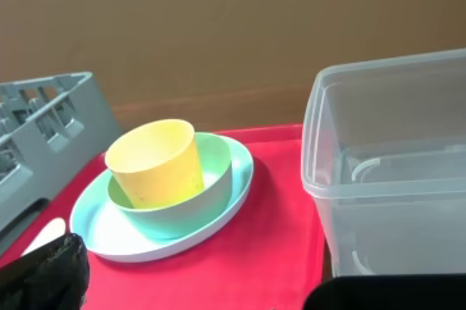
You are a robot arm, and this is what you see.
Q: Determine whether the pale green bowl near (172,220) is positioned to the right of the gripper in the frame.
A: No
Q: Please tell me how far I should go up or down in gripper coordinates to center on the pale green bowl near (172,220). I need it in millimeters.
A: 163 mm down
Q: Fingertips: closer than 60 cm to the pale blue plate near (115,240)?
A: Yes
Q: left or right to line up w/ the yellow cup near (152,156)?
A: Left
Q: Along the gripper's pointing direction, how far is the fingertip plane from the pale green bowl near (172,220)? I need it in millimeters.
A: About 202 mm
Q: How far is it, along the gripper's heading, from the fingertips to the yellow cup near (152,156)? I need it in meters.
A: About 0.226 m
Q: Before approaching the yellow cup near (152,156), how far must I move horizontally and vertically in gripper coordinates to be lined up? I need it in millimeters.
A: 114 mm left / 115 mm down
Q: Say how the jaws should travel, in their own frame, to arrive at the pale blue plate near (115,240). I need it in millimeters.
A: 157 mm left / 199 mm down / 217 mm forward
